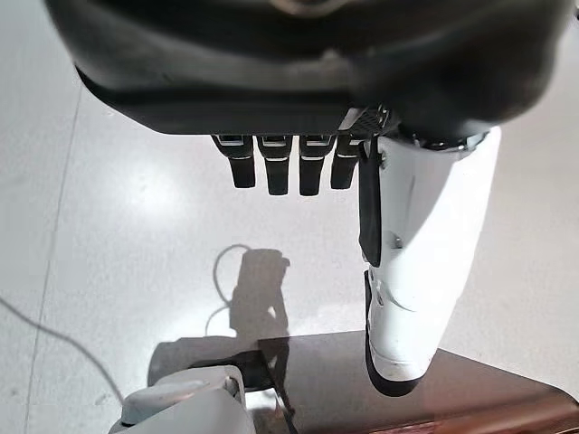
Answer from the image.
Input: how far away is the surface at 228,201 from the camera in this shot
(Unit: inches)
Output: 24.6 inches
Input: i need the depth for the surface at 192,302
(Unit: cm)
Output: 53.9 centimetres
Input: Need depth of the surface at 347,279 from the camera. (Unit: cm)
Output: 60.9 centimetres
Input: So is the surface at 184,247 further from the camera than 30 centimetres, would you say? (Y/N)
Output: Y
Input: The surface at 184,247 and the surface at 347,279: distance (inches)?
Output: 13.2 inches
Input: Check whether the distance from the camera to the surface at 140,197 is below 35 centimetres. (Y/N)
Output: N
